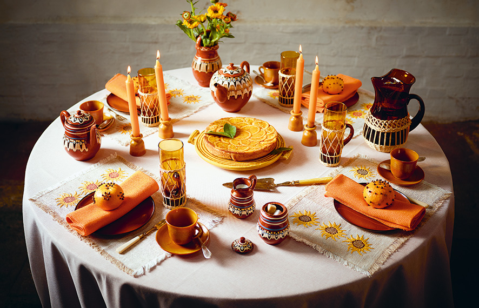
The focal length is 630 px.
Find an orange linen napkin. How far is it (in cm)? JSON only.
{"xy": [384, 215], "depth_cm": 163.1}
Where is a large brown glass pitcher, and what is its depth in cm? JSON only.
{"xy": [392, 111], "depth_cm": 188.9}
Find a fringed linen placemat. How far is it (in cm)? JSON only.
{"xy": [106, 243], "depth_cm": 158.4}
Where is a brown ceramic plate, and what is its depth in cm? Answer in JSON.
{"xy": [363, 218], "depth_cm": 166.6}
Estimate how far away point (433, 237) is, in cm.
161.8
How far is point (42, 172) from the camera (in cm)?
184.8
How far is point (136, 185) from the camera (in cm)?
171.8
